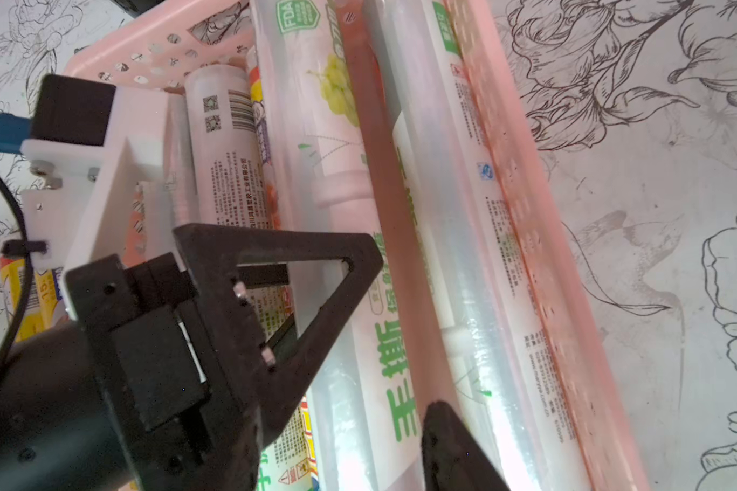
(1) How much further along its pointing direction must the tool tip go to reach the level of the green-printed rolls at (x=391, y=348) (inches)? Return JSON.
Solution: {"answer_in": 2.0}
(2) Right or left: which way to slide the gripper toward the green-printed rolls at (x=391, y=348)? Return JSON.
Solution: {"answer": "right"}
